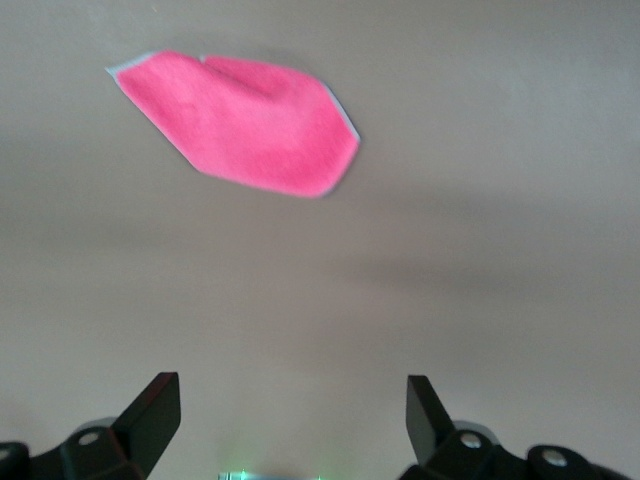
The move that takes the tool tip to the pink cloth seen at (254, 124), in its own frame, is 0.068m left, 0.164m up and 0.320m forward.
